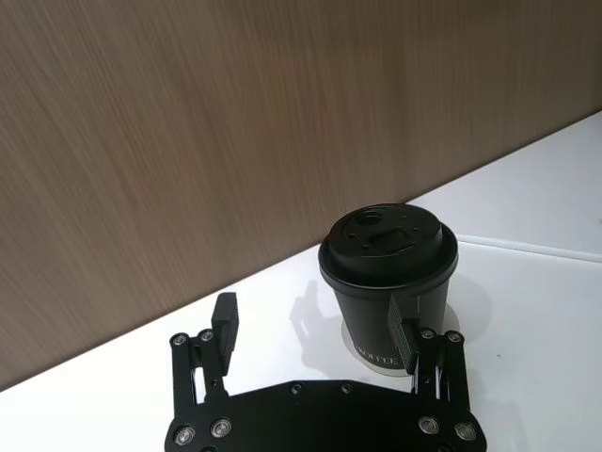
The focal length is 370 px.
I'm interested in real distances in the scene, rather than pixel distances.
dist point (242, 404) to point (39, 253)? ~28.2 cm
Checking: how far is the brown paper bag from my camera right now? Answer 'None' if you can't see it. None
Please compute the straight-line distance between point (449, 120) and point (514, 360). ~30.8 cm
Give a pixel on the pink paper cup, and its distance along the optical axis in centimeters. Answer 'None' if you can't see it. None
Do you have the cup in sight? Yes
